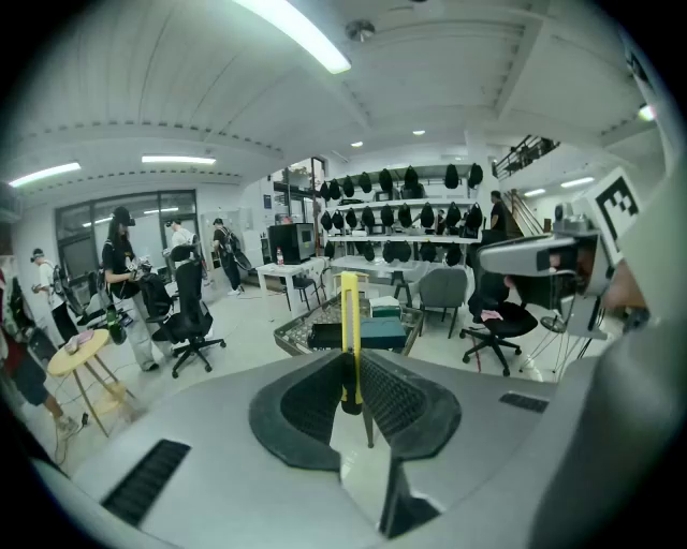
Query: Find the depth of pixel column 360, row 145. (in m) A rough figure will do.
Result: 5.94 m or so.
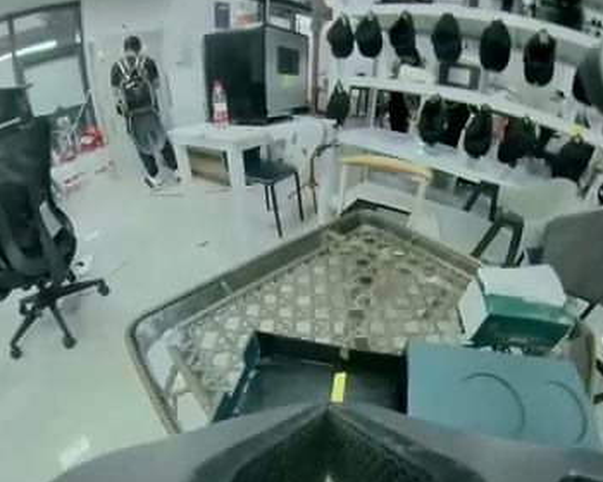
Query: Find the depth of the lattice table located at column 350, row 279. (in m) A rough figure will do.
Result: 0.48 m or so.
